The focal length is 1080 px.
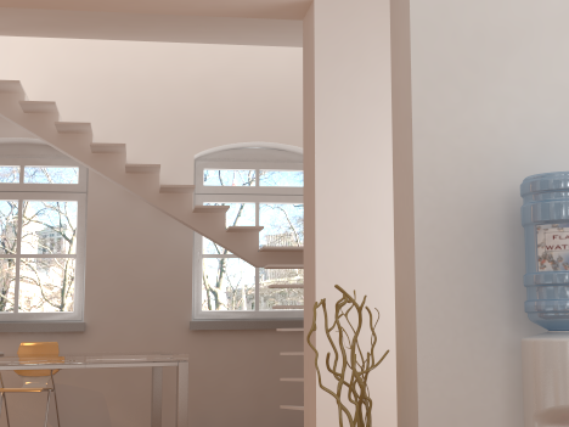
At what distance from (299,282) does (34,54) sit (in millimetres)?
4127

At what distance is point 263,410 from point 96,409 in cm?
153

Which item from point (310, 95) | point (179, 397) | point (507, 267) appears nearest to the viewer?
point (507, 267)

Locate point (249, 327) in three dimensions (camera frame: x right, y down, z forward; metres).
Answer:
(-0.32, 1.07, 10.36)

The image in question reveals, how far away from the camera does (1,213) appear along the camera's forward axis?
12323 mm

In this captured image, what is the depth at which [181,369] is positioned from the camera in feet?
27.6

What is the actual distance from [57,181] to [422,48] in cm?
876

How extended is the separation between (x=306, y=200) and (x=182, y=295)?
146 inches

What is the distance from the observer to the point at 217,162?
10897 mm

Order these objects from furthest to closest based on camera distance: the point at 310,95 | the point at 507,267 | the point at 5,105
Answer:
the point at 5,105
the point at 310,95
the point at 507,267

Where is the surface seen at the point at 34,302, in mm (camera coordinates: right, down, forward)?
(-2757, 970, 12266)

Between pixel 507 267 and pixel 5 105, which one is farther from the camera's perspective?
pixel 5 105

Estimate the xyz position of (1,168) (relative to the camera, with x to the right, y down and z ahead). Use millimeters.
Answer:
(-3173, -517, 12370)

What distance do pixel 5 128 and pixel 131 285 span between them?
1.90 m

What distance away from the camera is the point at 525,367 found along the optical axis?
3900mm

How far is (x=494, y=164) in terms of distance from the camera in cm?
424

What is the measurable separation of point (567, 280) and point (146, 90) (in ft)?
23.9

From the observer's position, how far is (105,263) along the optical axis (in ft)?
33.9

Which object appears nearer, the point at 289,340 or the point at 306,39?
the point at 306,39

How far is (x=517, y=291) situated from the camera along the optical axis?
4.20 metres

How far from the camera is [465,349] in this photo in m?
4.15

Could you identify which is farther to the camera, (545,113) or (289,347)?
(289,347)

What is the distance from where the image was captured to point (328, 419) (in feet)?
21.3
